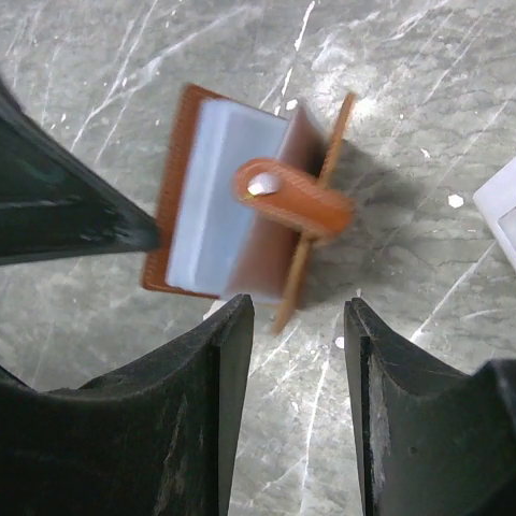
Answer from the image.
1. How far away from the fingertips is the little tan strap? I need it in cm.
3.8 cm
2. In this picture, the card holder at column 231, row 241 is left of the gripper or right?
Left
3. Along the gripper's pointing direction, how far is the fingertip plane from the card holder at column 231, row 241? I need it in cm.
4.3 cm
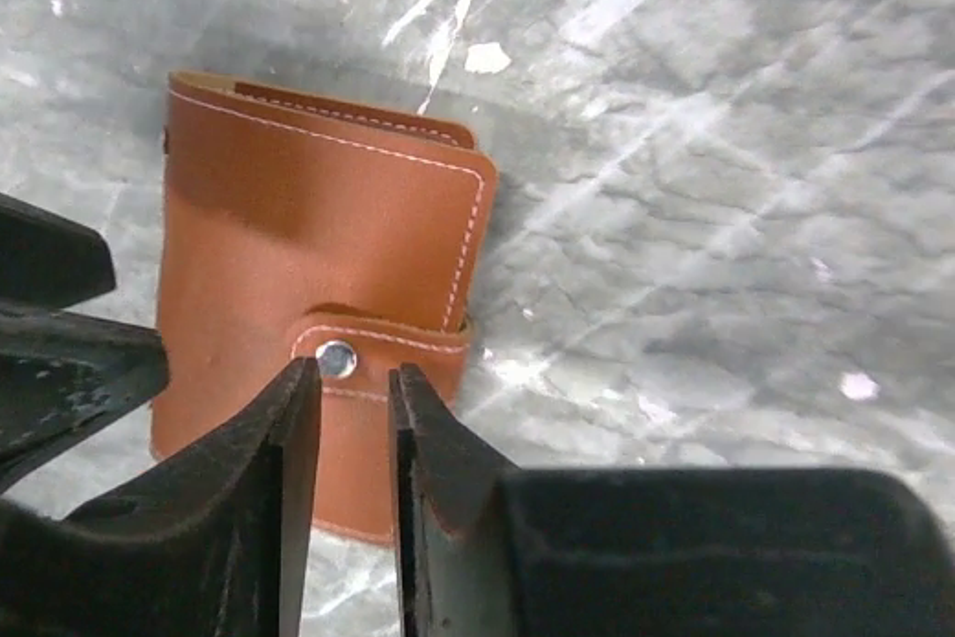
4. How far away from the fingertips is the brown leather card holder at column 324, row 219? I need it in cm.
3.4 cm
